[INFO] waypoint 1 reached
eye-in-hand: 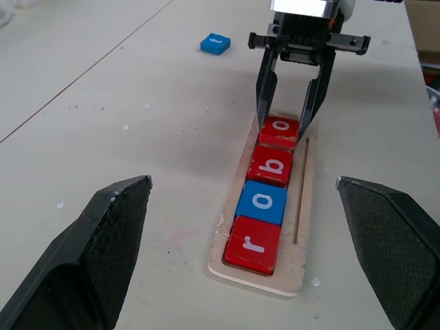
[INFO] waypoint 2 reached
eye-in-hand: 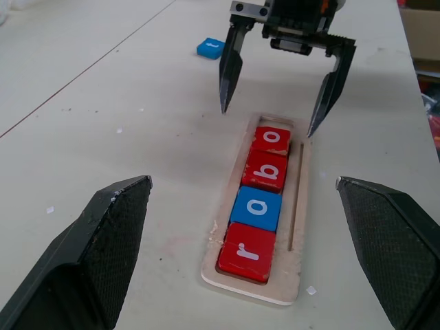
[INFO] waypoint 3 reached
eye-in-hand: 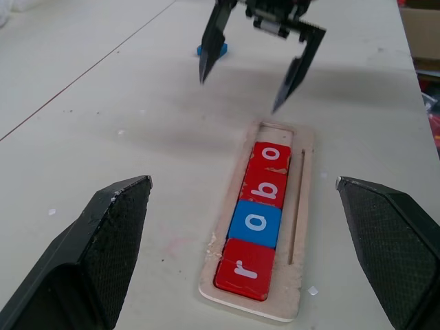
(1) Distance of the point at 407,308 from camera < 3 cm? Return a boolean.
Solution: False
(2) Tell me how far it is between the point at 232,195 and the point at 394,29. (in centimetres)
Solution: 41.0 cm.
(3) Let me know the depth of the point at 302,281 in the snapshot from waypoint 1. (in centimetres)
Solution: 15.5 cm.
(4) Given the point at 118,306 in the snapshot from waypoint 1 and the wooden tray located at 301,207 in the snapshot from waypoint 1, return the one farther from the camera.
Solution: The wooden tray located at 301,207 in the snapshot from waypoint 1.
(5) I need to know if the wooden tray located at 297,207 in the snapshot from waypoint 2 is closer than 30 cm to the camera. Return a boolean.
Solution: True
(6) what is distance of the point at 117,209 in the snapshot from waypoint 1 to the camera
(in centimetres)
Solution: 7.2 cm.
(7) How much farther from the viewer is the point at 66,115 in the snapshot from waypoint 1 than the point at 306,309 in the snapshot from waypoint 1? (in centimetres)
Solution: 10.9 cm.
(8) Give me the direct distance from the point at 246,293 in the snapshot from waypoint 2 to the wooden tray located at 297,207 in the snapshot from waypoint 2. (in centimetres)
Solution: 7.0 cm.
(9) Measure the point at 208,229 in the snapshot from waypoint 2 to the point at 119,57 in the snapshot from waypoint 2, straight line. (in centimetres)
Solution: 26.3 cm.
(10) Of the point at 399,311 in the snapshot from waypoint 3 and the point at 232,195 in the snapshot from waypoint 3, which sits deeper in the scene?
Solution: The point at 232,195 in the snapshot from waypoint 3.
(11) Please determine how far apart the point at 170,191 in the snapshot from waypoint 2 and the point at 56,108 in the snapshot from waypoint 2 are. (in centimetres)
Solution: 15.9 cm.
